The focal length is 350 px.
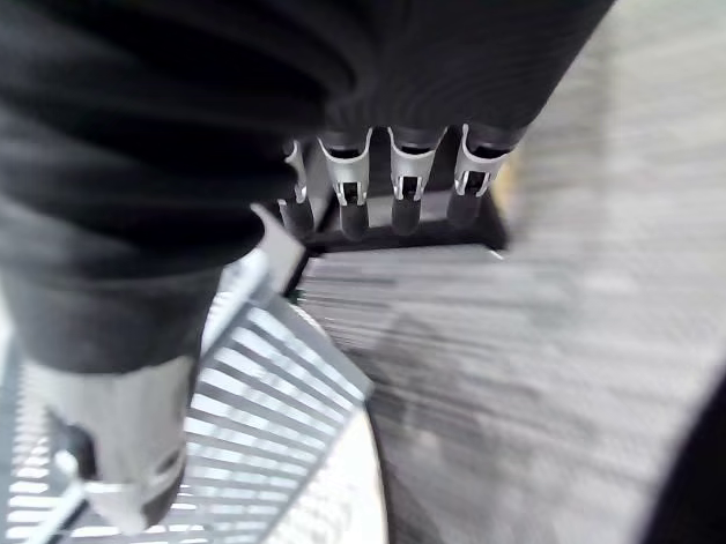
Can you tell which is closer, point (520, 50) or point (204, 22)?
point (204, 22)

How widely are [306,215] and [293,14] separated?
165 mm

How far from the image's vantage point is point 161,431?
0.110 meters

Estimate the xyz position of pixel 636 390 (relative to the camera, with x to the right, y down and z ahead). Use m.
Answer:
(0.155, 0.068, 0.200)

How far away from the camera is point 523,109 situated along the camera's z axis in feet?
0.266

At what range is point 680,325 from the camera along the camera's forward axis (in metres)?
0.203

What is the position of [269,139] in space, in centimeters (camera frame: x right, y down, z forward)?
(-1.6, -2.3, 6.1)

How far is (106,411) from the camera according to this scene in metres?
0.096

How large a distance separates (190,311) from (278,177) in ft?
0.117

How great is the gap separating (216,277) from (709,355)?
25.1 cm

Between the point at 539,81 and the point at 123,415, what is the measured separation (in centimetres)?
13.6

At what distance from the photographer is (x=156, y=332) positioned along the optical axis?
7.7 centimetres

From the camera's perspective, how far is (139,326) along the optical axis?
0.242 ft

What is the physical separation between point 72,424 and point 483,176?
0.527 ft

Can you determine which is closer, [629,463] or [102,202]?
[102,202]

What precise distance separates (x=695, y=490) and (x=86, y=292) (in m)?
0.259

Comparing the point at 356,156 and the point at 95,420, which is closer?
the point at 95,420

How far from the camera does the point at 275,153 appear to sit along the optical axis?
0.209 feet

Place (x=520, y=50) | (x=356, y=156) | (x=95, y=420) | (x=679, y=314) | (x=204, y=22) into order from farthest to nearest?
(x=679, y=314) > (x=356, y=156) > (x=95, y=420) > (x=520, y=50) > (x=204, y=22)

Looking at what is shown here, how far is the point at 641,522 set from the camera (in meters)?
0.172

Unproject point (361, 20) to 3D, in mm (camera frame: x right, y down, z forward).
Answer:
(0, -37, 53)

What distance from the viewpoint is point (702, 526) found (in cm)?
15.8

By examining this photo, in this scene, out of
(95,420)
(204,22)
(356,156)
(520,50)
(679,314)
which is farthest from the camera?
(679,314)
